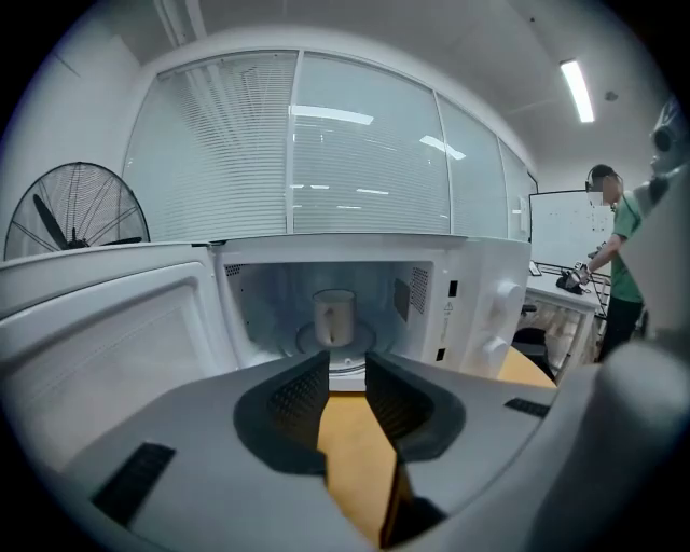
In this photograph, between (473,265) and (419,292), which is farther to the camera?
(419,292)

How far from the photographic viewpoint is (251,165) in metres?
0.64

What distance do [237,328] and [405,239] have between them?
0.888ft

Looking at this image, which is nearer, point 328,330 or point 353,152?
point 328,330

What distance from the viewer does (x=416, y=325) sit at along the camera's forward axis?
236mm

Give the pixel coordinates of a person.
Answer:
(621, 248)

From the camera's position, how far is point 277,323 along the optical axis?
0.36 m

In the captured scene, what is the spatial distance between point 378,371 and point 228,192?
3.010ft

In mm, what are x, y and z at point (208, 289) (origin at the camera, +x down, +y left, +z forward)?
(18, 175, 170)

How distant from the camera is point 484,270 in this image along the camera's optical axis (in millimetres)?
154

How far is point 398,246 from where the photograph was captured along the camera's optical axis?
0.597 ft

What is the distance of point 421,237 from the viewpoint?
7.05 inches

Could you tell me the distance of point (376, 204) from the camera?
85.0 cm

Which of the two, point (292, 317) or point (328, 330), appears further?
point (292, 317)

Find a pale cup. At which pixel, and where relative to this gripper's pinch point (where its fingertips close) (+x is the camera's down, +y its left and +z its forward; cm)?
(335, 316), offset (1.7, 2.6, 15.9)

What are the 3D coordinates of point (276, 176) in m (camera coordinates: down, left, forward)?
(-0.482, 0.341, 0.685)

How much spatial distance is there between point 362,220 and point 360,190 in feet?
0.55

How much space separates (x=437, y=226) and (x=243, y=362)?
1.20 metres

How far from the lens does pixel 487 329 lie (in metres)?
0.16
